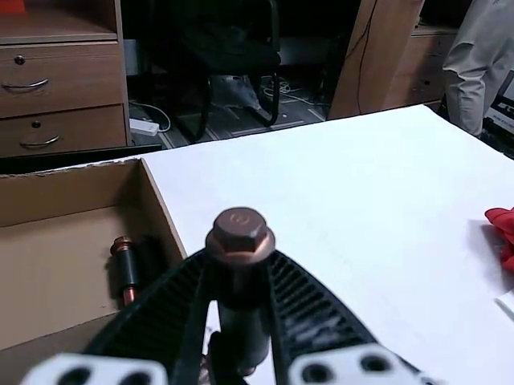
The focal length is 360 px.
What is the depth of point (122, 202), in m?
0.353
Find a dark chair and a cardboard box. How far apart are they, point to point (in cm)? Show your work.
Dark chair: at (233, 57), depth ≈ 160.4 cm
Cardboard box: at (72, 192), depth ≈ 32.3 cm
Gap in the image plane ≈ 60.1 cm
Depth gap = 160.4 - 32.3 = 128.1 cm
Distance = √(gap in the image plane² + depth gap²) = √(60.1² + 128.1²) = 141.5 cm
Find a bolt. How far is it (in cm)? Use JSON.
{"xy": [239, 234], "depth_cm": 11.1}
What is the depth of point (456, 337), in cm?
29.8
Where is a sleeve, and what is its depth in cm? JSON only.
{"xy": [124, 269], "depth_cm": 28.0}
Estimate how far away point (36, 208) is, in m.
0.316
